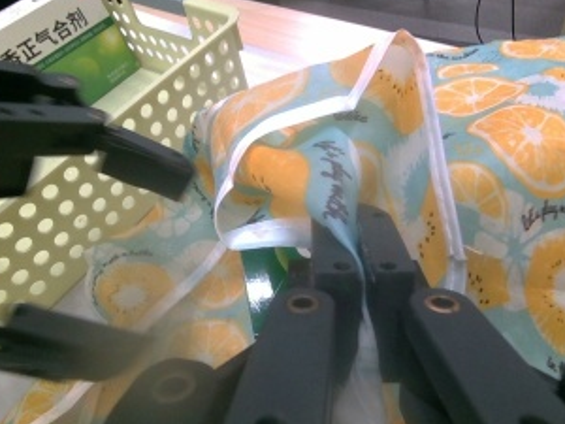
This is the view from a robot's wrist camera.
Question: Tell me the distance from the viewpoint to the spot at (112,102). Roughly is fine. Tell me briefly.
Answer: Around 401 millimeters.

Question: So how far away from us is the spot at (108,291) in this picture? Roughly is fine. Answer in a sentence.
Answer: The depth is 255 millimeters.

Question: How far is the spot at (435,10) from me, looking through this camera? Roughly is fine. Tell me briefly.
Answer: 1543 millimeters from the camera.

Question: depth of the spot at (161,174) relative to the spot at (560,174), how much more
Roughly is fine. Answer in a sentence.
Answer: It's 46 millimeters farther away.

